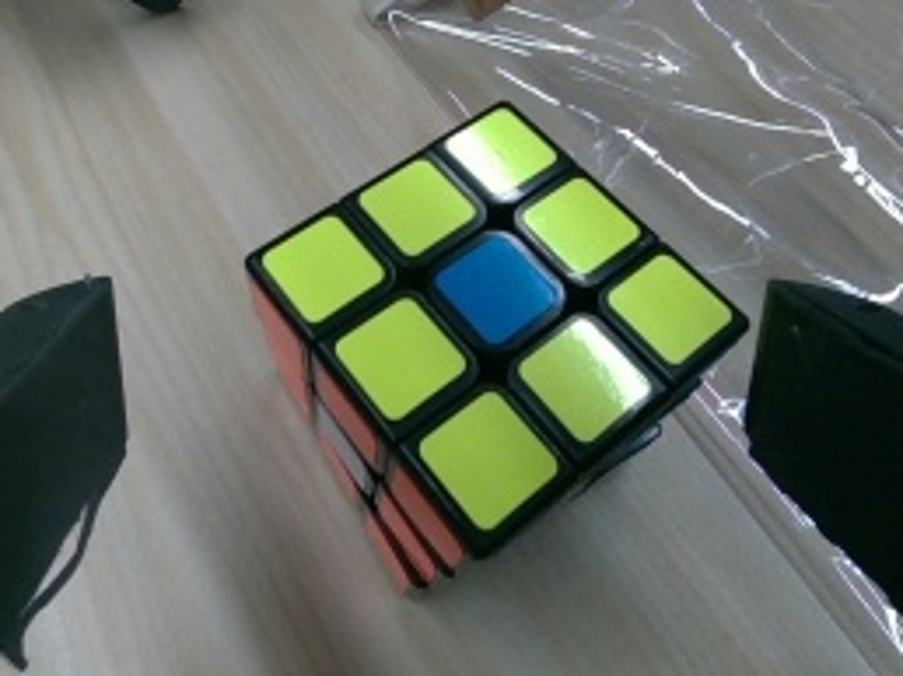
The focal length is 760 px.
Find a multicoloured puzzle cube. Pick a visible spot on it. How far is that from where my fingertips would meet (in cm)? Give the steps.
Where the fingertips would meet: at (430, 306), depth ≈ 11.2 cm
Multicoloured puzzle cube: at (498, 327), depth ≈ 11.3 cm
Forward = object depth - fingertip depth = 11.3 - 11.2 = 0.1 cm
Right of the fingertips ≈ 1.0 cm
Down from the fingertips ≈ 0.3 cm
Straight-line distance = √(forward² + right² + down²) = √(0.1² + 1.0² + 0.3²) = 1.0 cm
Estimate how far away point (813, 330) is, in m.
0.084
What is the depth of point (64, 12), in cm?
22.6
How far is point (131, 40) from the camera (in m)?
0.220
